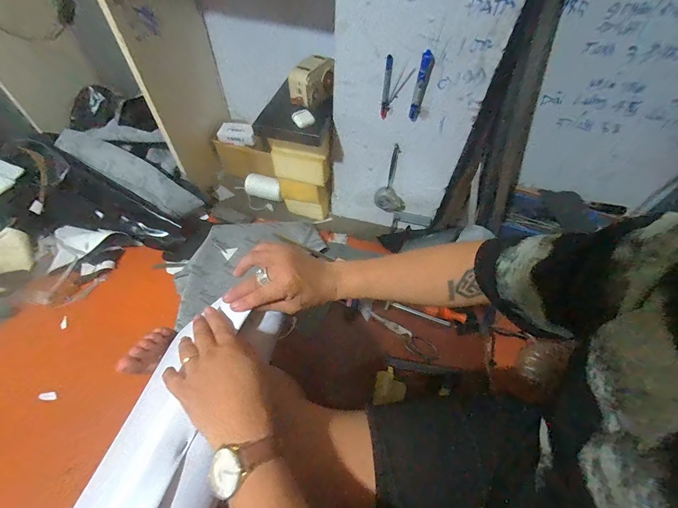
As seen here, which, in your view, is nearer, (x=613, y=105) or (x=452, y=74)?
(x=452, y=74)

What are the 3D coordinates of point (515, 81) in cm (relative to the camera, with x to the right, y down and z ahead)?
(39.3, -38.4, 69.1)

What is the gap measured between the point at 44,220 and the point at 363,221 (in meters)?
0.962

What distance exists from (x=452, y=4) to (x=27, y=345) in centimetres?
116.7

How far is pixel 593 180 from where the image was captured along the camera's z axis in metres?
0.932

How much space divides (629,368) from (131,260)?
104.9 centimetres

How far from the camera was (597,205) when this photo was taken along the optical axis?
0.968m

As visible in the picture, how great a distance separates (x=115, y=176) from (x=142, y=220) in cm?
14.0

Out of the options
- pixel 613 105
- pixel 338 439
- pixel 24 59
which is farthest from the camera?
pixel 24 59

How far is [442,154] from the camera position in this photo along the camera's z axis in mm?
754

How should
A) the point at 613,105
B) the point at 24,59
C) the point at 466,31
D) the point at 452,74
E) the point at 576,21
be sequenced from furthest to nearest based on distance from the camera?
the point at 24,59, the point at 613,105, the point at 576,21, the point at 452,74, the point at 466,31

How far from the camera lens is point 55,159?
88.8 centimetres

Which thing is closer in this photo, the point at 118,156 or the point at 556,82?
the point at 556,82

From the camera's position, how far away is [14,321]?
2.554ft

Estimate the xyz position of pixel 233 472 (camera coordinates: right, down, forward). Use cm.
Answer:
(-9.3, 19.5, 27.5)

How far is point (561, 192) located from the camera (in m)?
0.967

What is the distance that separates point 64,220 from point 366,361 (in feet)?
3.183

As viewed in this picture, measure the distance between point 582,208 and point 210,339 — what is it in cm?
113.4

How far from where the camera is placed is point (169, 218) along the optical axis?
896 mm

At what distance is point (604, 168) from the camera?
909 millimetres

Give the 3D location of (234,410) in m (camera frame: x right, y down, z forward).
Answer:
(-0.106, 0.158, 0.312)

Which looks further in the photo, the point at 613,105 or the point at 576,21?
the point at 613,105

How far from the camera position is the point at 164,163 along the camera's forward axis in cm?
93.0
